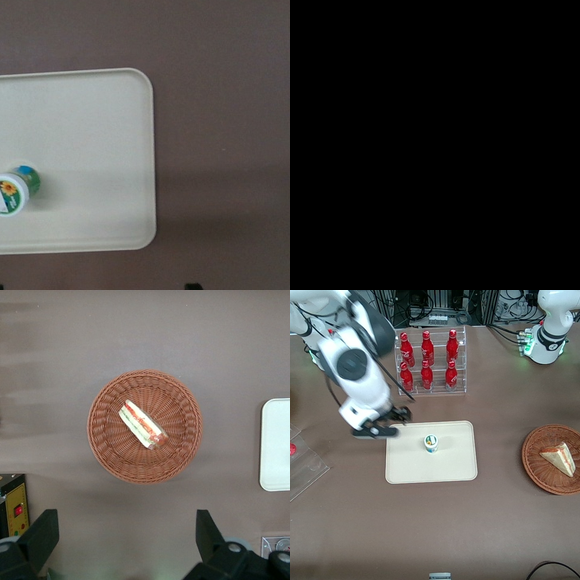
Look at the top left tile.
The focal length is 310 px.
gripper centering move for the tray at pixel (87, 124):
Left by 3.2 centimeters, up by 9.6 centimeters.
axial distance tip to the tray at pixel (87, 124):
29.5 centimeters.
